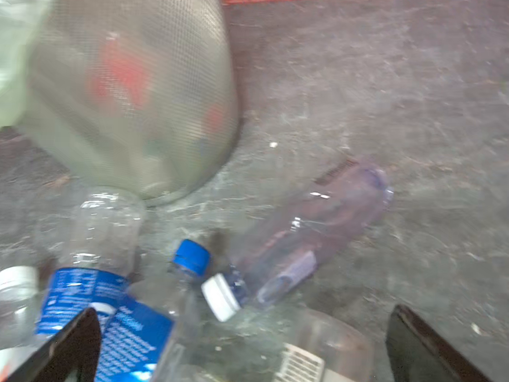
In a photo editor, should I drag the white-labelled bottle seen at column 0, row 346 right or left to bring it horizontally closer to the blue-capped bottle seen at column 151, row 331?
Right
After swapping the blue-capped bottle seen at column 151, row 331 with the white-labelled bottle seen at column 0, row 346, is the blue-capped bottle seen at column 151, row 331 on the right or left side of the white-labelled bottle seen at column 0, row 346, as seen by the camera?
Left
